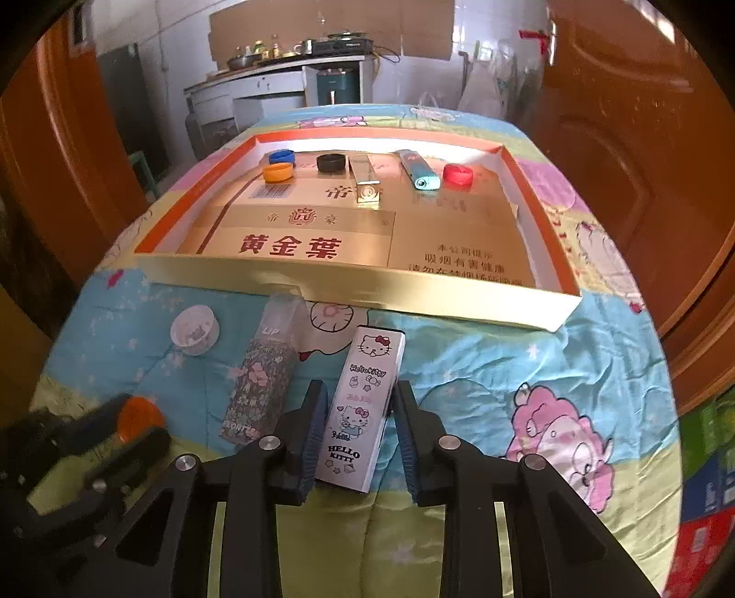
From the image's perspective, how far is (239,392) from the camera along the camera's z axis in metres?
0.115

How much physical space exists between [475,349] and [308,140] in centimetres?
29.8

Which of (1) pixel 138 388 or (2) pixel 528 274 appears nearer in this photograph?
(1) pixel 138 388

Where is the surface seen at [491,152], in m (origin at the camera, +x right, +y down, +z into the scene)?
(0.145, -0.183, 0.258)

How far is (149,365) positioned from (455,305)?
0.618 ft

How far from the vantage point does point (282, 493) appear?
0.065m

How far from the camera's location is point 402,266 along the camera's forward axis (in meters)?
0.179

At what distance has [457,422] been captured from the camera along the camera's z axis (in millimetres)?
120

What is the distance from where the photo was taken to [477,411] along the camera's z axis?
0.403 ft

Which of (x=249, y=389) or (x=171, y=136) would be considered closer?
(x=249, y=389)

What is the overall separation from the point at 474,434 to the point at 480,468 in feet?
0.184

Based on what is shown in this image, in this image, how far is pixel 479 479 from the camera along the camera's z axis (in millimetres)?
61

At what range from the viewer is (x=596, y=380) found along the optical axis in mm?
125

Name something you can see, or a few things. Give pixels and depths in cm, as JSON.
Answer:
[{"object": "shallow gold tray", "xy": [322, 288], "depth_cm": 15.3}, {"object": "white Hello Kitty box", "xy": [363, 410], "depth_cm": 11.7}, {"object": "floral lip-product tube", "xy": [262, 382], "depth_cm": 11.8}]

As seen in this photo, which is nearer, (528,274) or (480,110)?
(528,274)

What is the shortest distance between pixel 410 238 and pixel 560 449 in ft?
0.535

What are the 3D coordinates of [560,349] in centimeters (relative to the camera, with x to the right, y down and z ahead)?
(11.8, 2.1, 13.8)

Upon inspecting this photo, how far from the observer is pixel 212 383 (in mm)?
137
